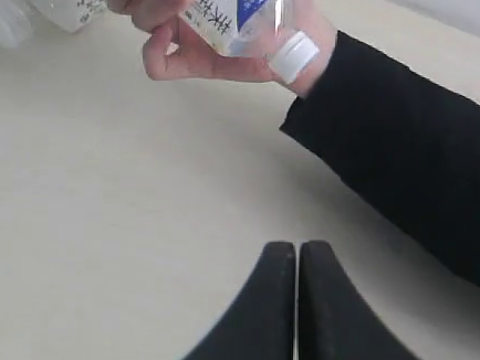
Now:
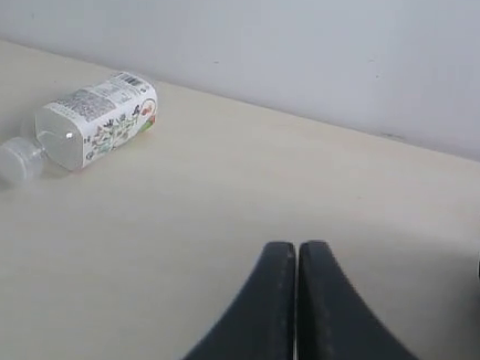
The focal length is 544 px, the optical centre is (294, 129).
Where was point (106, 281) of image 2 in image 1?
[104, 167]
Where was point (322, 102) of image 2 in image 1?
out of view
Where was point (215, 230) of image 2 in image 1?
[218, 115]
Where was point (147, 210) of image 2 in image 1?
[147, 86]
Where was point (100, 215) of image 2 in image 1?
[97, 90]
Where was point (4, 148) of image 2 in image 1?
out of view
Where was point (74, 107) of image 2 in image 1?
out of view
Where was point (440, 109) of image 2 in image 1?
out of view
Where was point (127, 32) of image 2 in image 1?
out of view
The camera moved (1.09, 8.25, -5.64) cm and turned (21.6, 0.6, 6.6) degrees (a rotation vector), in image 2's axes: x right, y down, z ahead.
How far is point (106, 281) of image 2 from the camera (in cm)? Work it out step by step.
In image 1: (104, 167)
Lens distortion: small
With the camera's turn undone = (104, 167) rotated by (-21.6, -0.6, -6.6) degrees = (94, 416)
Shift in y = 416 - 281 = 135 px
Pixels from centre = 416 - 129 = 287 px
Depth = (focal length × move down - pixels from centre × move ahead) / shift = (544 × 8.25 - 287 × (-5.64)) / 135 = (4488 - (-1618.68)) / 135 = 6106.68 / 135 = 45.2 cm
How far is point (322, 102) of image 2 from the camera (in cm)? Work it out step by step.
In image 1: out of view, so can't triangulate
Depth ≈ 73.7 cm
